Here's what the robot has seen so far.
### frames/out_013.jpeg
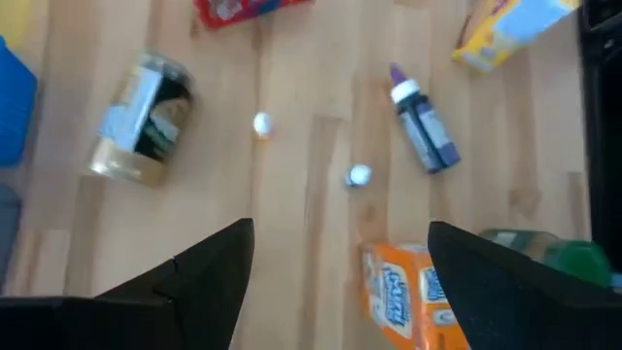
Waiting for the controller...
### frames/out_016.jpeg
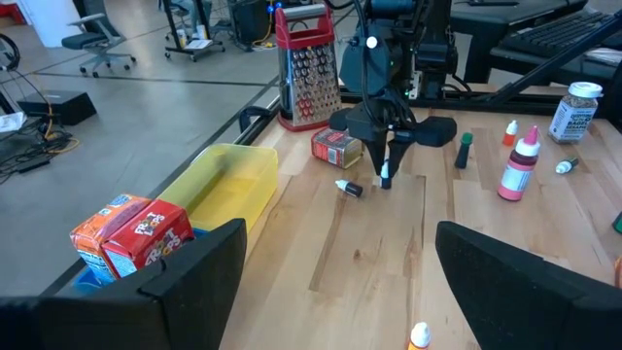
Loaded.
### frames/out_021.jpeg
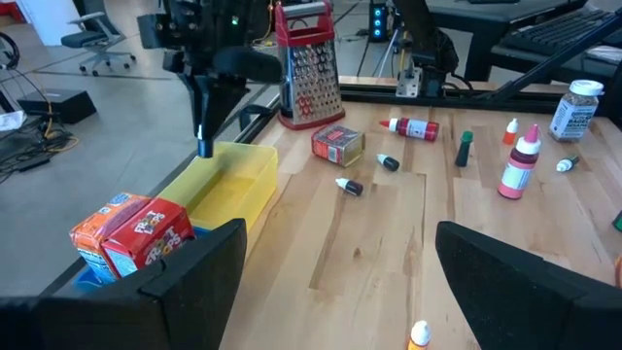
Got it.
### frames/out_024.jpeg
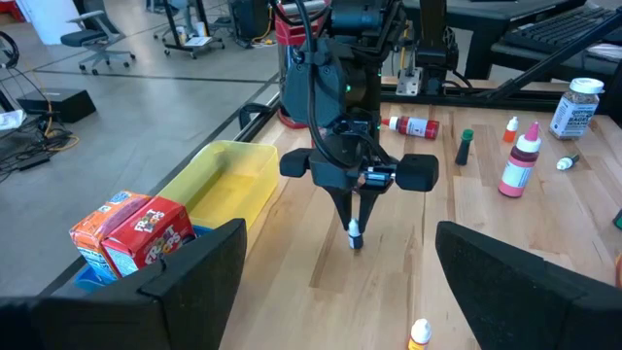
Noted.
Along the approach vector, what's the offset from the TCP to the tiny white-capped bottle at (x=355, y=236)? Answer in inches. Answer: ~9.1 inches
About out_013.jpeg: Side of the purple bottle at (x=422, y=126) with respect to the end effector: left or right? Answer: right
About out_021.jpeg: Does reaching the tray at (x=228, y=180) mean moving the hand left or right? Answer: left
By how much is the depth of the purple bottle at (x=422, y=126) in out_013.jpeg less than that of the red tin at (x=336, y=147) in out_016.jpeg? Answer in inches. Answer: 7.5 inches
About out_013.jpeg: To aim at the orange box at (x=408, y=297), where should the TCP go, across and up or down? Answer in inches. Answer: right: 2.1 inches, then down: 3.6 inches
